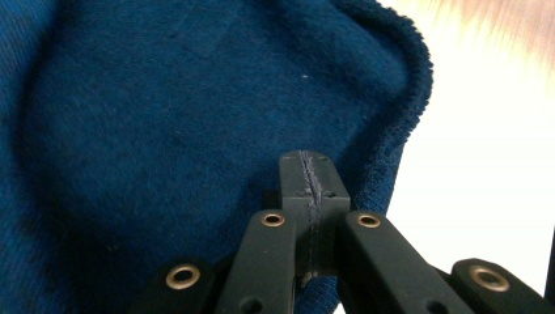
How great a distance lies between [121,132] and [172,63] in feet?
0.106

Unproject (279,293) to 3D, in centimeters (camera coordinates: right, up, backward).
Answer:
(0.0, -2.4, -5.0)

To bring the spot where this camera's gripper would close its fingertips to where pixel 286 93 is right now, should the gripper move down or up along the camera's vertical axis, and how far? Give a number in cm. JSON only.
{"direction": "up", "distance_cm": 3.1}

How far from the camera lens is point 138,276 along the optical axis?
0.284ft

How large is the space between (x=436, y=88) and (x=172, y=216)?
132 millimetres

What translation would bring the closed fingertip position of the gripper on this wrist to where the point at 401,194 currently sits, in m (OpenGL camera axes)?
(0.044, -0.009, -0.009)

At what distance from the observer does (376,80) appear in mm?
107

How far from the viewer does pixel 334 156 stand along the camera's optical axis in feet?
0.333

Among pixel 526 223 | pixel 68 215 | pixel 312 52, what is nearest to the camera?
pixel 68 215

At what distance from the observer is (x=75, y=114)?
93 millimetres

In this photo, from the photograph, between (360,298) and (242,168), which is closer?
(360,298)

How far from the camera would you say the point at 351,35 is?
10.9cm

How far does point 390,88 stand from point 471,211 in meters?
0.069

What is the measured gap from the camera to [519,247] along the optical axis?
12.6 cm

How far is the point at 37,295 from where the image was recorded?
3.10 inches

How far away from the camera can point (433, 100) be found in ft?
0.446

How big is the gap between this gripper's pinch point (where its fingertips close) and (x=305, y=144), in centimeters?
1.7

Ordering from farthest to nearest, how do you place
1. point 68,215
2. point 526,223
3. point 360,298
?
point 526,223 → point 68,215 → point 360,298

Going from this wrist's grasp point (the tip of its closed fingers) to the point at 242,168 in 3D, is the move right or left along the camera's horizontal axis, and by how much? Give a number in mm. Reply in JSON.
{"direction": "left", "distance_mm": 21}

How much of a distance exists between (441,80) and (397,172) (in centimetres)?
5.6

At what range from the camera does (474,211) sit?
0.126m

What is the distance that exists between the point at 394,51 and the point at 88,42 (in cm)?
12.8

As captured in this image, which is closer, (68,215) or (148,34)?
(68,215)

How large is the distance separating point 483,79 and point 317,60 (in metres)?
0.097

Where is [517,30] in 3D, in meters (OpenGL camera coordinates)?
(0.132, 0.070, -0.155)

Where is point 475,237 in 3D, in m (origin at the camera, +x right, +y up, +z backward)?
(0.087, -0.035, -0.124)

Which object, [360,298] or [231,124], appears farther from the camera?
[231,124]
